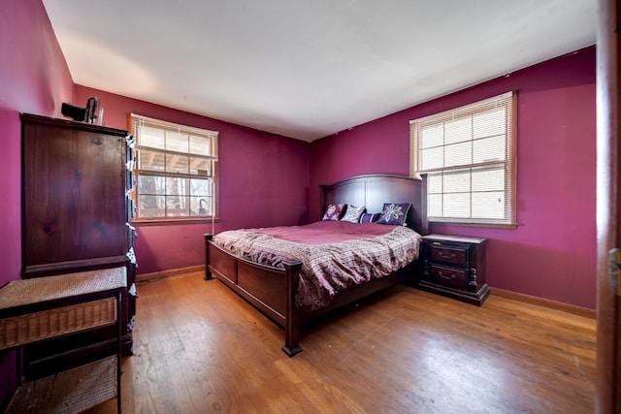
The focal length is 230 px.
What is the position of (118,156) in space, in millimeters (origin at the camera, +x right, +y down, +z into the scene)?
(-1334, -351, 1588)

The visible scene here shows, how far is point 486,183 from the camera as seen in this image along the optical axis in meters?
2.78

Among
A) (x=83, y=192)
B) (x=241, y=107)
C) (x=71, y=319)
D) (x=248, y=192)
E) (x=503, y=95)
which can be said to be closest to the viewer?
(x=71, y=319)

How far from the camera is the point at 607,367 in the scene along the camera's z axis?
463 millimetres

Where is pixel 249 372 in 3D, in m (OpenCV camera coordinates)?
(-0.39, 1.06, 1.45)

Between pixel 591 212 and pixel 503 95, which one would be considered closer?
pixel 591 212

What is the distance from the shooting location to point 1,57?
1168 millimetres

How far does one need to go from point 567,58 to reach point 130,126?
5.07 meters

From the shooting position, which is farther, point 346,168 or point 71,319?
point 346,168

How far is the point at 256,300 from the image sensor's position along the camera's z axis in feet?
6.86

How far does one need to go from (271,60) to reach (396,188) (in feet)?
7.90

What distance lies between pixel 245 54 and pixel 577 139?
131 inches

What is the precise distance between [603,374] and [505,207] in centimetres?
273

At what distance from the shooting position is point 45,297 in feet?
3.28

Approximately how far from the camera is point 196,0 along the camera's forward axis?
165 cm

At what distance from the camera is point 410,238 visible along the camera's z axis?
278 cm

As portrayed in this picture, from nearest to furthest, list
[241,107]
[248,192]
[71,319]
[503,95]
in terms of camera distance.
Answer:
[71,319], [503,95], [241,107], [248,192]

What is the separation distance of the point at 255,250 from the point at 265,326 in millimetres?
664

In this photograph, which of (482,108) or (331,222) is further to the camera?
(331,222)

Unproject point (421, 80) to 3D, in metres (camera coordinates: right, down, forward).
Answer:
(1.33, -1.51, 2.72)

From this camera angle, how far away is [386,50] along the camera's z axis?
7.19 feet

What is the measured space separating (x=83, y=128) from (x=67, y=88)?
5.40 ft

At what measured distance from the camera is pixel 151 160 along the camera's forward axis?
3.33m
